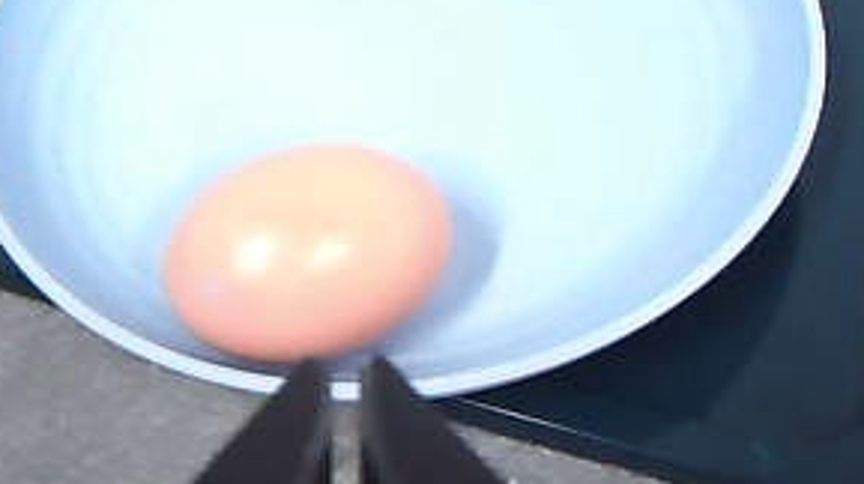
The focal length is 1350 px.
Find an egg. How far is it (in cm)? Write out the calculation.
Pixel: (309, 249)
Edges: (167, 265), (449, 239)
Apparent size = sqrt((449 - 167)^2 + (265 - 239)^2) = 283 px
Physical size: about 5.7 cm
Depth = focal length * physical size / apparent size = 1350 * 5.7 / 283 = 27.2 cm
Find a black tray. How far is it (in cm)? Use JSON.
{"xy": [787, 392], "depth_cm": 27.2}
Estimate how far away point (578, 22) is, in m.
0.34
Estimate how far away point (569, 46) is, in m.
0.34
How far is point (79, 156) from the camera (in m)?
0.33
